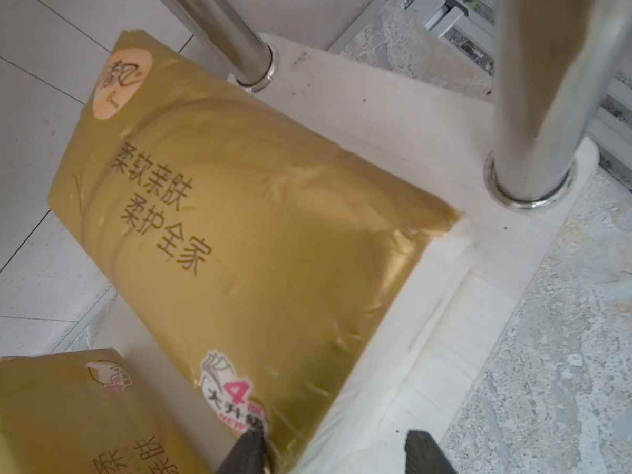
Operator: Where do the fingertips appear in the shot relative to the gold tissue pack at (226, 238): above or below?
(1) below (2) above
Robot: (1) below
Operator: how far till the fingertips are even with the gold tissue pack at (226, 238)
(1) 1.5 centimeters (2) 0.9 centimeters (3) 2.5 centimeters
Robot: (3) 2.5 centimeters
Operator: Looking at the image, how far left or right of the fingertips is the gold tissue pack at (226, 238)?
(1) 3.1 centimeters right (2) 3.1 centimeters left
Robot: (2) 3.1 centimeters left
